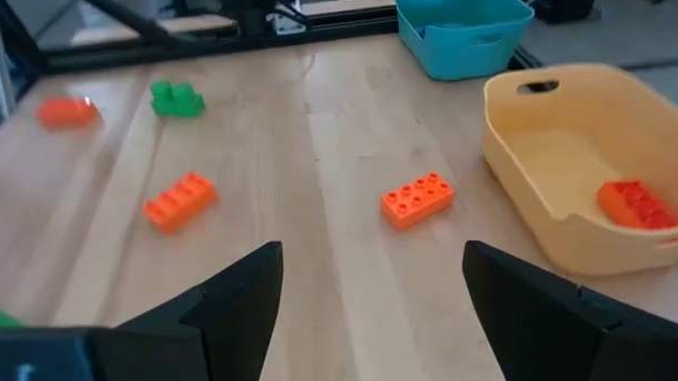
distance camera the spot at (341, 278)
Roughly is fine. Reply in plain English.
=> Approximately 294 millimetres.
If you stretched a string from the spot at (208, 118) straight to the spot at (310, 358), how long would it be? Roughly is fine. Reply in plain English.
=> About 335 millimetres.
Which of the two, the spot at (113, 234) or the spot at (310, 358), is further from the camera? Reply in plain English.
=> the spot at (113, 234)
